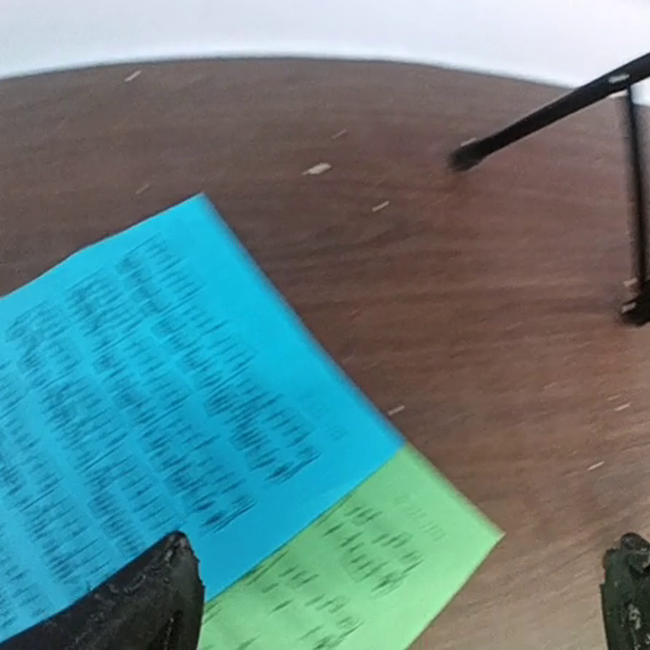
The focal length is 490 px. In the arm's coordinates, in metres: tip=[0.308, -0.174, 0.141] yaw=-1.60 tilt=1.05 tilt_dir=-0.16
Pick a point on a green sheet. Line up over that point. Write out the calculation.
Green sheet: at (360, 583)
Where the gripper would land: (339, 592)
Error right in the image ≈ 0.010 m
Error up in the image ≈ 0.004 m
Image right, in the arm's axes = (cos(yaw), sin(yaw)) = (cos(-1.60), sin(-1.60)) = (-0.029, -1.000)
Image up, in the arm's axes = (-sin(yaw), cos(yaw)) = (1.000, -0.029)
Move = error right × image right + error up × image up = 0.010 × (-0.029, -1.000) + 0.004 × (1.000, -0.029) = (0.004, -0.010) m
Goal = tip + move = (0.308, -0.174) + (0.004, -0.010) = (0.312, -0.184) m
Length of the move = √(0.004² + (-0.010)²) = 0.011 m
Lined up before the move (within 0.02 m)? 0.011 < 0.02, so yes
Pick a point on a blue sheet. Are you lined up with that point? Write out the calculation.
Blue sheet: at (140, 395)
Where the gripper would land: (339, 592)
Error right in the image ≈ -0.108 m
Error up in the image ≈ 0.084 m
Image right, in the arm's axes = (cos(yaw), sin(yaw)) = (cos(-1.60), sin(-1.60)) = (-0.029, -1.000)
Image up, in the arm's axes = (-sin(yaw), cos(yaw)) = (1.000, -0.029)
Move = error right × image right + error up × image up = -0.108 × (-0.029, -1.000) + 0.084 × (1.000, -0.029) = (0.087, 0.106) m
Goal = tip + move = (0.308, -0.174) + (0.087, 0.106) = (0.395, -0.068) m
Length of the move = √(0.087² + 0.106²) = 0.137 m
Lined up (within 0.02 m)? 0.137 ≥ 0.02, so no
